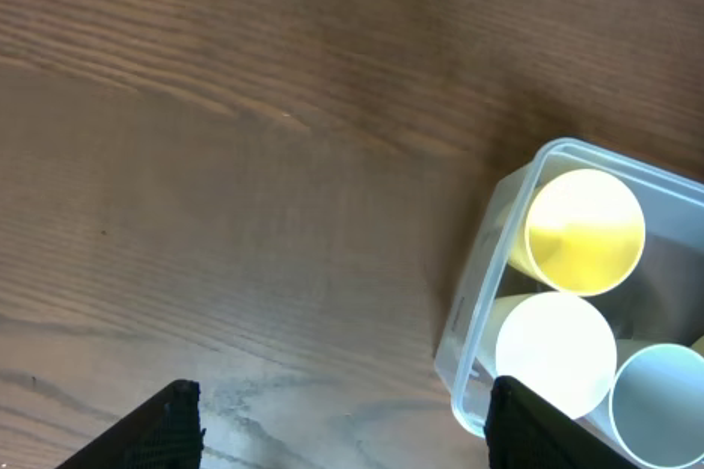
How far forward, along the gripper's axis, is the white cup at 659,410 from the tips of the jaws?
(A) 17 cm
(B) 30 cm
A
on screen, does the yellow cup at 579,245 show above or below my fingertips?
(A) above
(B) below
A
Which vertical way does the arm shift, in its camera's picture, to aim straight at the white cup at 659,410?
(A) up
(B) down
B
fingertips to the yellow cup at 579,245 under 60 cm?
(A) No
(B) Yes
B
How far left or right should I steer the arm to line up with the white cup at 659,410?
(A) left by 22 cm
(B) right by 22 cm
B
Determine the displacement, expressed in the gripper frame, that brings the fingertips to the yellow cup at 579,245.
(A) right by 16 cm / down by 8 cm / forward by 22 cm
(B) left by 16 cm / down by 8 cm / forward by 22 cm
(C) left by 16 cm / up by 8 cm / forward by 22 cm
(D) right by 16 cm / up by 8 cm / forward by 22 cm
A
